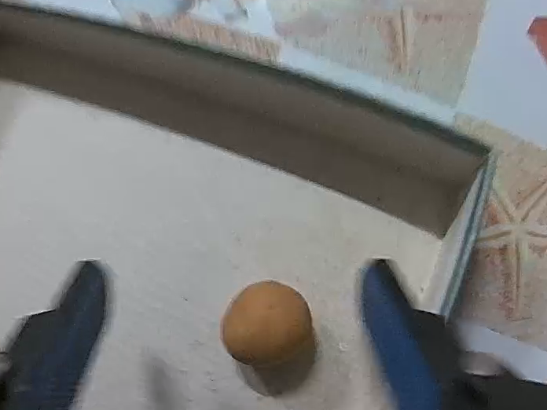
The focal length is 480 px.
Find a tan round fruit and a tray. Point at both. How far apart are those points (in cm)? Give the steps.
Tan round fruit: at (268, 325), depth ≈ 12.2 cm
Tray: at (49, 140), depth ≈ 18.2 cm
Difference across the image ≈ 9.6 cm
Depth difference = 18.2 - 12.2 = 6.0 cm
Total distance = √(difference across the image² + depth difference²) = √(9.6² + 6.0²) = 11.3 cm
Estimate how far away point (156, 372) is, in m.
0.145
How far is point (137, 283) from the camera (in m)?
0.156
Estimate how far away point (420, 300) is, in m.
0.136
